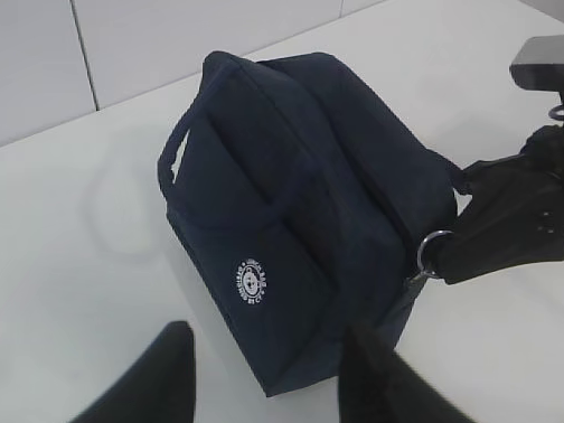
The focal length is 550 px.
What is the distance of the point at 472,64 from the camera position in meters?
0.78

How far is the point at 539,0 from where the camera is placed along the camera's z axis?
1195 millimetres

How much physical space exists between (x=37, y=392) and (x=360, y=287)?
0.898 feet

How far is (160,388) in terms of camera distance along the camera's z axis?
87 mm

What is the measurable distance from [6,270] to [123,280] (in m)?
0.11

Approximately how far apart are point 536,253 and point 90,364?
13.61 inches

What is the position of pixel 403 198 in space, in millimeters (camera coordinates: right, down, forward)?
(79, -8, 361)

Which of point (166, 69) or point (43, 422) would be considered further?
point (166, 69)

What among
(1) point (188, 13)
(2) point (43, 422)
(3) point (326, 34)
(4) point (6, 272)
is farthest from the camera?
(3) point (326, 34)

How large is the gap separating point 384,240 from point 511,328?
226 millimetres

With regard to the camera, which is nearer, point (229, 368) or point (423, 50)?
point (229, 368)

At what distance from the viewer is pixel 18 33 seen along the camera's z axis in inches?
21.49

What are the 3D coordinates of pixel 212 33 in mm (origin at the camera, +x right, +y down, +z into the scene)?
(-90, -228, 705)

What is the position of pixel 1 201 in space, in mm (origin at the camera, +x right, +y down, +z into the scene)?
(-292, -10, 564)

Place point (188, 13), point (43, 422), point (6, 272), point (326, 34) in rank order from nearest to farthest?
point (43, 422)
point (6, 272)
point (188, 13)
point (326, 34)

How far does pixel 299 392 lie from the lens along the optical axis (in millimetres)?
446

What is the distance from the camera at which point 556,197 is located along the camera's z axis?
1.021ft

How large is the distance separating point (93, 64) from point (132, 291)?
28.2cm

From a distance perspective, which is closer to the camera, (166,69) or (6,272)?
(6,272)

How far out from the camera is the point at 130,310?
488 millimetres

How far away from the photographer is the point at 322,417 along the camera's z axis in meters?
0.43

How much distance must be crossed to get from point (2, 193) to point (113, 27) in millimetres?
217

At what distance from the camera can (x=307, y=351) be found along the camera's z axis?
391 mm
